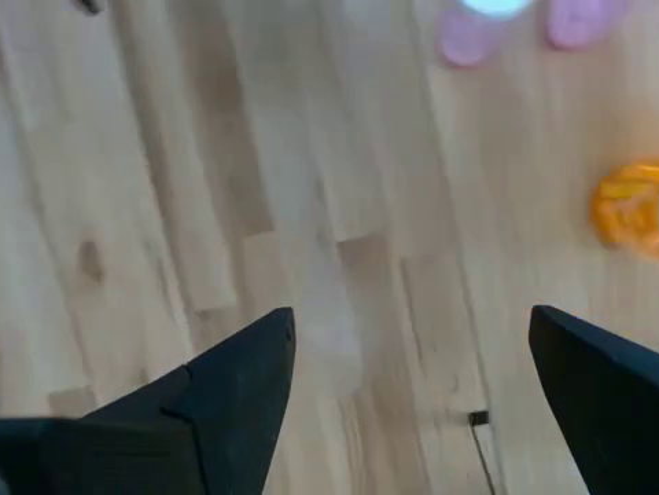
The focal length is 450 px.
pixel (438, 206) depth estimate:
13 inches
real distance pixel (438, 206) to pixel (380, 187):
2 inches
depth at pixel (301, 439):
14 inches
